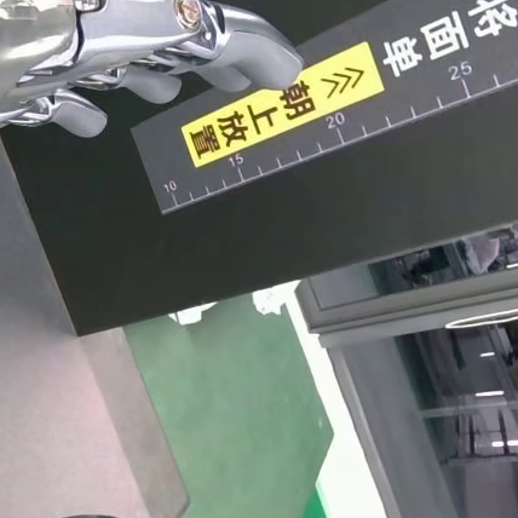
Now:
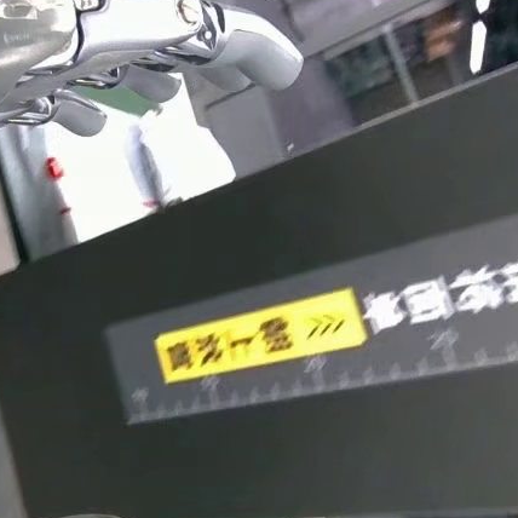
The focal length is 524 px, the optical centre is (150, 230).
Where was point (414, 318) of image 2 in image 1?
[433, 55]
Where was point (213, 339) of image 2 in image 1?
[237, 117]
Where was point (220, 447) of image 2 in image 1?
[250, 218]
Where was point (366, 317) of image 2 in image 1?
[385, 64]
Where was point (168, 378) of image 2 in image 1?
[197, 163]
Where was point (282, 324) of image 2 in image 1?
[302, 89]
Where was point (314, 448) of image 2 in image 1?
[338, 201]
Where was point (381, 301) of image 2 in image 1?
[399, 46]
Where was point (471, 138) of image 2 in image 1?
out of view
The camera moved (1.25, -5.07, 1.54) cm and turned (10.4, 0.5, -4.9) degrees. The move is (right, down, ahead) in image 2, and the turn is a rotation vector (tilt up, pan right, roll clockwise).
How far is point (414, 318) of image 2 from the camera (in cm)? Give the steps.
Match in image 1: (433, 55)
Lens distortion: small
With the camera's turn undone = (433, 55) rotated by (-10.4, -0.5, 4.9) degrees = (426, 179)
Disparity in y = 179 - 318 = -139 px
Pixels from centre = 179 - 230 = -51 px
Depth = (focal length * move down - pixels from centre * move ahead) / disparity = (524 * (-5.07) - (-51) * 1.54) / (-139) = (-2656.68 - (-78.54)) / (-139) = -2578.14 / (-139) = 18.5 cm
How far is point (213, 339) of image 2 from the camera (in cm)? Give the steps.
Match in image 1: (237, 117)
Lens distortion: small
With the camera's turn undone = (237, 117) rotated by (-10.4, -0.5, 4.9) degrees = (236, 221)
Disparity in y = 221 - 339 = -118 px
Pixels from centre = 221 - 230 = -9 px
Depth = (focal length * move down - pixels from centre * move ahead) / disparity = (524 * (-5.07) - (-9) * 1.54) / (-118) = (-2656.68 - (-13.86)) / (-118) = -2642.82 / (-118) = 22.4 cm
